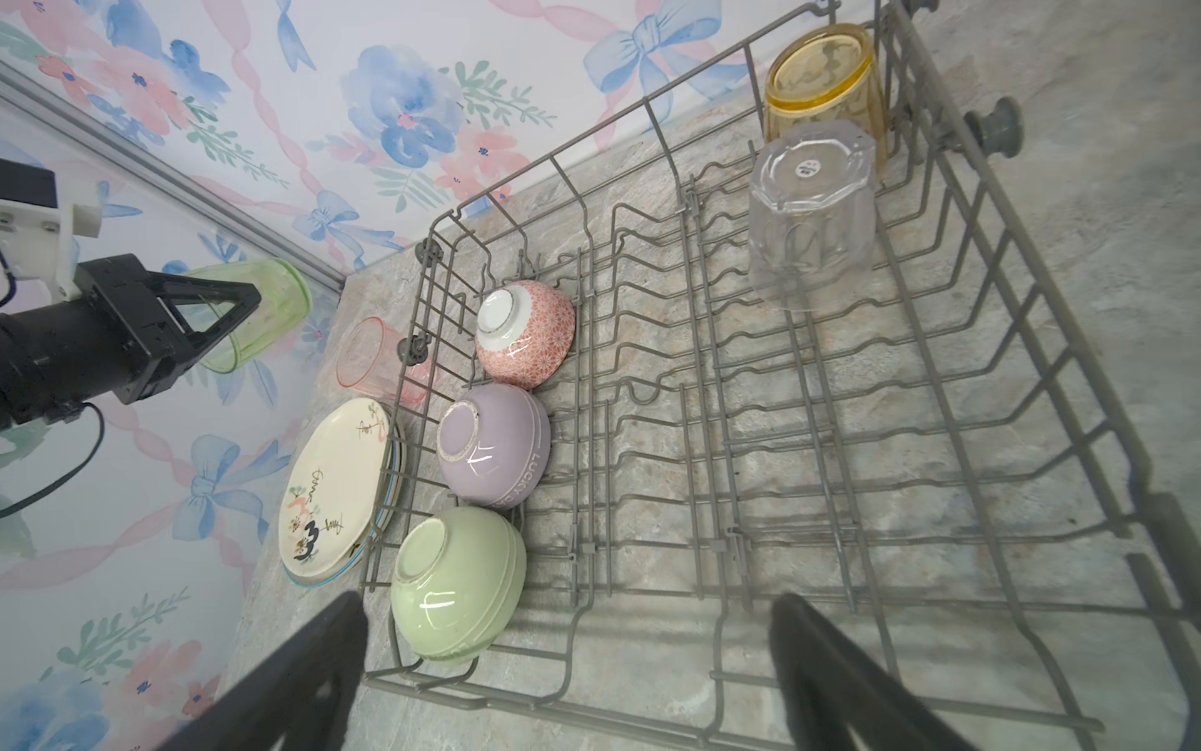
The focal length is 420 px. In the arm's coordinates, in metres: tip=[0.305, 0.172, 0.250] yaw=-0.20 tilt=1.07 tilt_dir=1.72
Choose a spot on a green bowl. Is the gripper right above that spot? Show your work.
Green bowl: pixel (460, 559)
Spot straight below the gripper: (758, 617)
Offset right in the image: about -0.186 m
Offset up in the image: about 0.038 m
Image right, in the arm's axes = (cos(yaw), sin(yaw)) = (cos(-0.20), sin(-0.20)) = (0.980, -0.199)
Image up, in the arm's axes = (-sin(yaw), cos(yaw)) = (0.199, 0.980)
Move = offset right * image right + offset up * image up = -0.186 * (0.980, -0.199) + 0.038 * (0.199, 0.980) = (-0.175, 0.074) m
Goal = tip + move = (0.305, 0.172) + (-0.175, 0.074) = (0.130, 0.246) m
Length of the move = sqrt((-0.175)^2 + 0.074^2) = 0.190 m
Lined up (within 0.02 m)? 0.190 >= 0.02, so no
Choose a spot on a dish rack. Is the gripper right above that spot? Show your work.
Dish rack: pixel (890, 457)
Spot straight below the gripper: (758, 617)
Offset right in the image: about 0.096 m
Offset up in the image: about 0.081 m
Image right, in the arm's axes = (cos(yaw), sin(yaw)) = (cos(-0.20), sin(-0.20)) = (0.980, -0.199)
Image up, in the arm's axes = (-sin(yaw), cos(yaw)) = (0.199, 0.980)
Move = offset right * image right + offset up * image up = 0.096 * (0.980, -0.199) + 0.081 * (0.199, 0.980) = (0.110, 0.060) m
Goal = tip + move = (0.305, 0.172) + (0.110, 0.060) = (0.415, 0.232) m
Length of the move = sqrt(0.110^2 + 0.060^2) = 0.125 m
Lined up (within 0.02 m)? 0.125 >= 0.02, so no
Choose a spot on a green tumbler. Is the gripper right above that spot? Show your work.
Green tumbler: pixel (285, 306)
Spot straight below the gripper: (758, 617)
Offset right in the image: about -0.327 m
Offset up in the image: about 0.241 m
Image right, in the arm's axes = (cos(yaw), sin(yaw)) = (cos(-0.20), sin(-0.20)) = (0.980, -0.199)
Image up, in the arm's axes = (-sin(yaw), cos(yaw)) = (0.199, 0.980)
Move = offset right * image right + offset up * image up = -0.327 * (0.980, -0.199) + 0.241 * (0.199, 0.980) = (-0.273, 0.301) m
Goal = tip + move = (0.305, 0.172) + (-0.273, 0.301) = (0.032, 0.473) m
Length of the move = sqrt((-0.273)^2 + 0.301^2) = 0.406 m
Lined up (within 0.02 m)? 0.406 >= 0.02, so no
